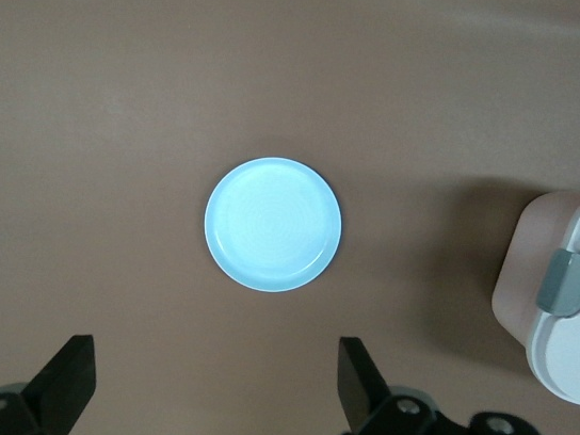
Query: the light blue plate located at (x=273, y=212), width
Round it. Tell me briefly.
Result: Looks like 7 in.
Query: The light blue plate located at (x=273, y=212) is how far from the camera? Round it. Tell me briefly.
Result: Estimated at 23 in.
